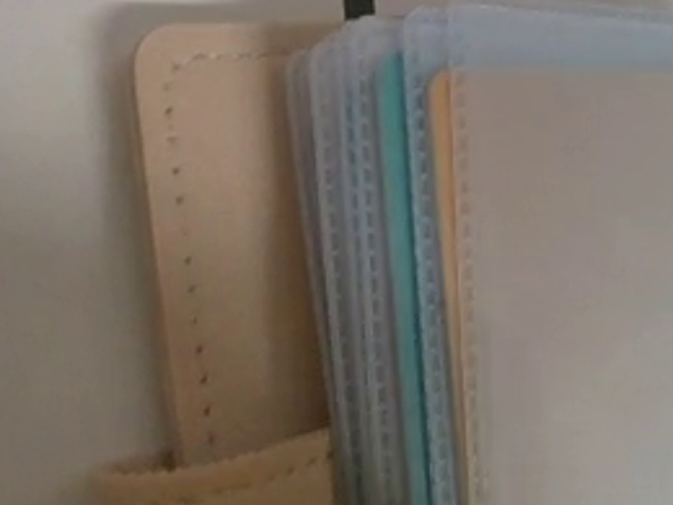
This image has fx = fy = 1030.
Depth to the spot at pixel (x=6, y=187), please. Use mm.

99 mm.

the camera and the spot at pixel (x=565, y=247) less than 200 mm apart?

Yes.

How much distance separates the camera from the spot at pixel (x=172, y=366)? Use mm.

103 mm.

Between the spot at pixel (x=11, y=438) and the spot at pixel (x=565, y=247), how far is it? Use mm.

57 mm.

